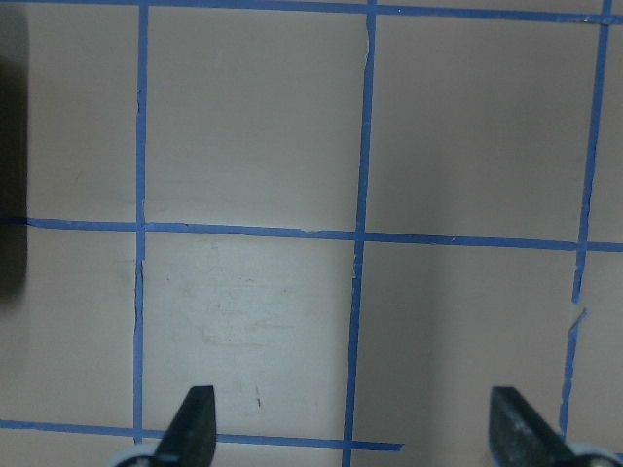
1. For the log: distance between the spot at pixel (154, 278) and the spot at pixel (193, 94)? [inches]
~8.0 inches.
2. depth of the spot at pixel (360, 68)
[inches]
~18.4 inches.
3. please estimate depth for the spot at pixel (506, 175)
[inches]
~18.9 inches.
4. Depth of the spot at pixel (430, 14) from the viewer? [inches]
~18.1 inches.
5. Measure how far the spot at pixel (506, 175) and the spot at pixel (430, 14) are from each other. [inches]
~7.2 inches.
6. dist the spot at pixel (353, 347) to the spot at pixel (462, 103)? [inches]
~11.3 inches.
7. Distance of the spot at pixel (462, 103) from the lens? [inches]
~18.5 inches.
